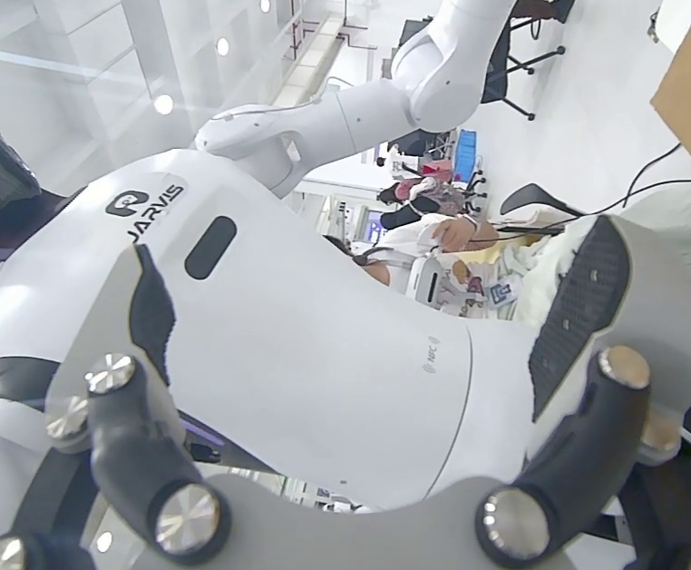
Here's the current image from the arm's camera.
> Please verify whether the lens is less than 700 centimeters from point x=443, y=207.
yes
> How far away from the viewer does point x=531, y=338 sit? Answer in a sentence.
The estimated depth of point x=531, y=338 from the camera is 46.0 centimeters.
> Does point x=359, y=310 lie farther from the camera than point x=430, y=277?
no
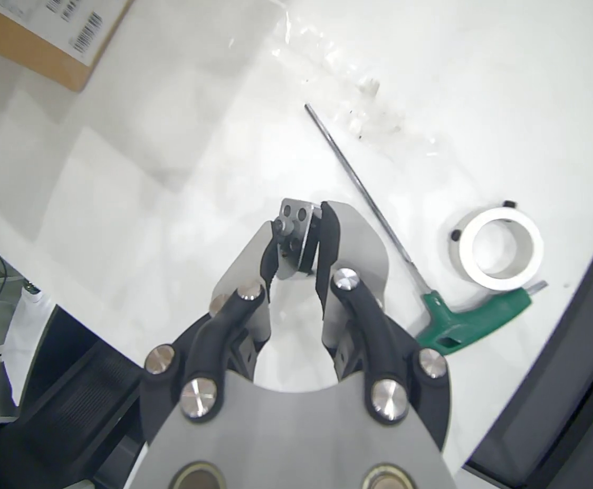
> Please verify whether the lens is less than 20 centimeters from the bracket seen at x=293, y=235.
yes
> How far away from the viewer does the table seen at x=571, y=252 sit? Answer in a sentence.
The estimated depth of the table seen at x=571, y=252 from the camera is 14.5 centimeters.
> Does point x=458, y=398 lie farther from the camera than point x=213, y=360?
yes
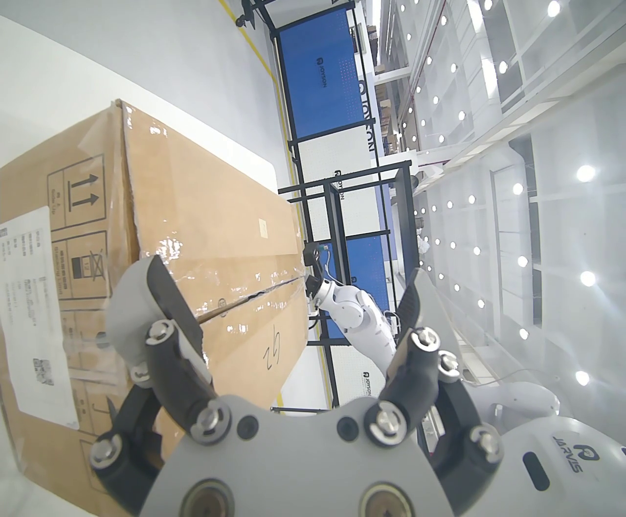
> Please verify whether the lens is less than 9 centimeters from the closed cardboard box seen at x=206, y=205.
no
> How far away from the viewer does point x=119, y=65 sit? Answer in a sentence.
The estimated depth of point x=119, y=65 from the camera is 91.8 centimeters.
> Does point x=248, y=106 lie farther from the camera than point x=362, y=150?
no
